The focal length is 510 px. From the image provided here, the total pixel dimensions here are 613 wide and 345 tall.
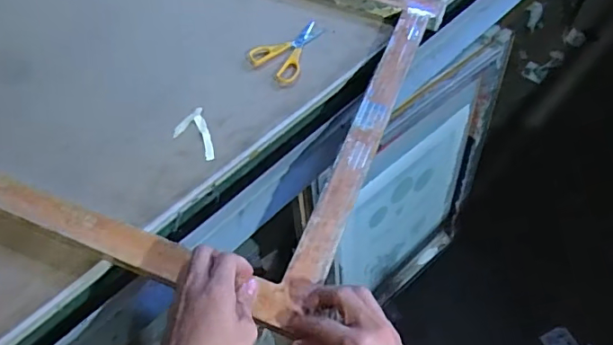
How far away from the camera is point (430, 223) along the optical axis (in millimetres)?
1349

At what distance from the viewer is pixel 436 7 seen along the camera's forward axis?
750mm

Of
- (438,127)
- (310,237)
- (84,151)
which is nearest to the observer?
(310,237)

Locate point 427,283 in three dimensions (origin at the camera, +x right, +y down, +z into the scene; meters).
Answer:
(0.347, 0.318, 1.476)

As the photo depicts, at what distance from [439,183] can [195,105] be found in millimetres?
745

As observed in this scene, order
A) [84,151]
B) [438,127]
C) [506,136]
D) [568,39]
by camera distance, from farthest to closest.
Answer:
[568,39] > [506,136] > [438,127] > [84,151]

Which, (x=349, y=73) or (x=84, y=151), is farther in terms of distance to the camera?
(x=349, y=73)

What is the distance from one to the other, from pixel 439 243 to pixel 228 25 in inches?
38.67

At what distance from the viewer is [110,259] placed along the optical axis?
1.821ft

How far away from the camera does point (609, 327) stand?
1.40m

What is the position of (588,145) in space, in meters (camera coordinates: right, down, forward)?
(0.898, -0.084, 1.641)

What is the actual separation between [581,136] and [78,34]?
4.927ft

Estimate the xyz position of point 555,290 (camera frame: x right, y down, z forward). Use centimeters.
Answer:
(71.5, 34.0, 148.1)

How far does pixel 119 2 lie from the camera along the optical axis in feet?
2.62

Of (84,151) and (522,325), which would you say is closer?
(84,151)

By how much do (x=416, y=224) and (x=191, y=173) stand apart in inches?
31.84

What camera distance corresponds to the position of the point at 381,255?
124.2cm

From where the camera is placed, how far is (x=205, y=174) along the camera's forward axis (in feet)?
2.04

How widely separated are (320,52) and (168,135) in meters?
0.24

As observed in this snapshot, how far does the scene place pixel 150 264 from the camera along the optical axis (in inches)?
20.78

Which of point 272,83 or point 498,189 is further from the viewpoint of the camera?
point 498,189

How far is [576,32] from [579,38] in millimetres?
23

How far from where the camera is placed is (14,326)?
51.0 cm
